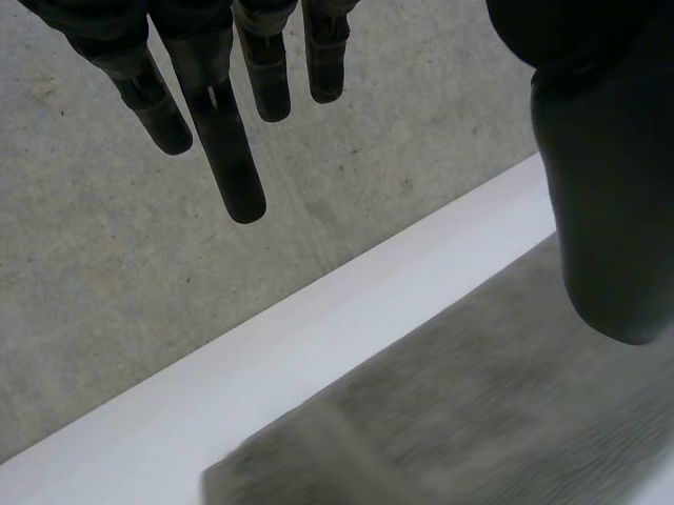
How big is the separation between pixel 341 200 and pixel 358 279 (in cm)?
16.7

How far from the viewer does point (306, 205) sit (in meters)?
0.693

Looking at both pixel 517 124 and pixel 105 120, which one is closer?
pixel 105 120

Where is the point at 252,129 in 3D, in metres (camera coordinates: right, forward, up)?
(-0.134, 0.646, 0.198)

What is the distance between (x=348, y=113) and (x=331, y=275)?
282 millimetres

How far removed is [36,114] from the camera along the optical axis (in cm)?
52.8

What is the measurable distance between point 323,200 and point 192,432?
1.380 feet

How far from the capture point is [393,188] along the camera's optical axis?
763 millimetres

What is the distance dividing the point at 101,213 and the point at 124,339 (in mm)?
181

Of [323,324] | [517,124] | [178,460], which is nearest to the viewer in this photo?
[178,460]

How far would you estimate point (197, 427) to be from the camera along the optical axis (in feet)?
1.350

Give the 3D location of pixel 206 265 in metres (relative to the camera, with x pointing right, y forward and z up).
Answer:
(-0.200, 0.630, -0.015)

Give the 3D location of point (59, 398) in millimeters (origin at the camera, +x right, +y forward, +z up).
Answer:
(-380, 559, -195)

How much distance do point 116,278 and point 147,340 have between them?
101mm

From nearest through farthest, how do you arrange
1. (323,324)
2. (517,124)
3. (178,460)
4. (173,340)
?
(178,460), (323,324), (173,340), (517,124)

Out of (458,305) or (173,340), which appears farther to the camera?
(173,340)

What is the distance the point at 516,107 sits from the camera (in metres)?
0.881

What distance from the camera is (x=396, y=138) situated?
759mm

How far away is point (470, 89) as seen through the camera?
0.825m

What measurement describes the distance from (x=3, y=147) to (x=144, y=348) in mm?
317

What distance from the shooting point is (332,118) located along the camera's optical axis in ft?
2.306

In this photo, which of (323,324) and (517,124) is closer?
(323,324)

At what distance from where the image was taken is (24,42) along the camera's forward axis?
0.519 meters
